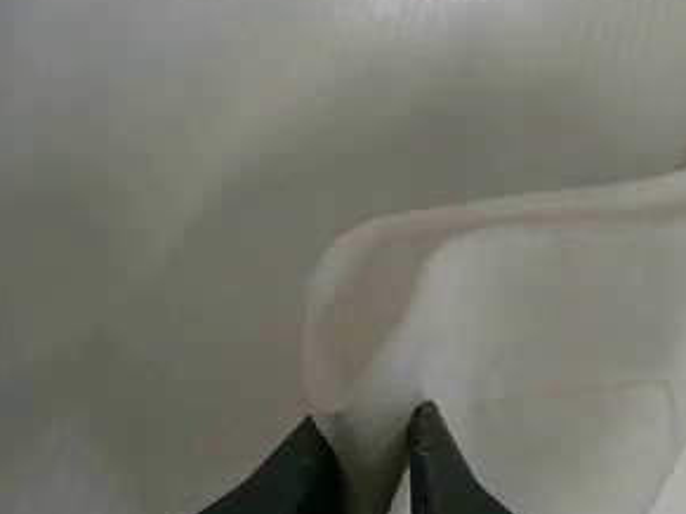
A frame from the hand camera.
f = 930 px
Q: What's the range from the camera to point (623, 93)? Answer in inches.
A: About 9.1 in.
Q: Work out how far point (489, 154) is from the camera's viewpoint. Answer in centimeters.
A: I'd estimate 21.3 cm.
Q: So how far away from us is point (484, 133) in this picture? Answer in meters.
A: About 0.212 m from the camera.
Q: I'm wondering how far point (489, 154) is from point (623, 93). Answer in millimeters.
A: Straight line: 45 mm.
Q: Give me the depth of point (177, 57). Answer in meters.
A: Point (177, 57) sits about 0.180 m away.
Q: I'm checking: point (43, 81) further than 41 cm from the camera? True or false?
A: False
